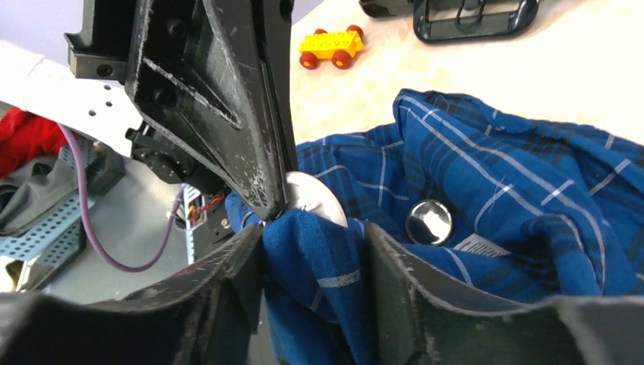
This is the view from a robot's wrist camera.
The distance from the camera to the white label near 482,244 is 234 mm.
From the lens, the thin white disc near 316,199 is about 124 mm away.
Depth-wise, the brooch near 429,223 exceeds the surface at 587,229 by 109 mm.
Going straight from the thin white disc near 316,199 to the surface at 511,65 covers 336 mm.
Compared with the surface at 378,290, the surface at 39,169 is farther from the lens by 506 mm.
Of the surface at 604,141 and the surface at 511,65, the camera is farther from the surface at 511,65.
